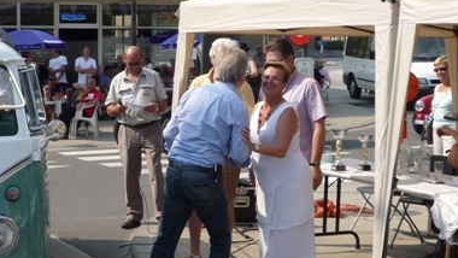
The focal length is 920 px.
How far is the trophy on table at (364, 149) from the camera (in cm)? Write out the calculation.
Endpoints: (364, 133), (363, 170)
Actual size: about 36.5 cm
Size in the image = sqrt((364 - 363)^2 + (170 - 133)^2) = 37 px
Depth = focal length * actual size / size in the image = 920 * 36.5 / 37 = 907.6 cm
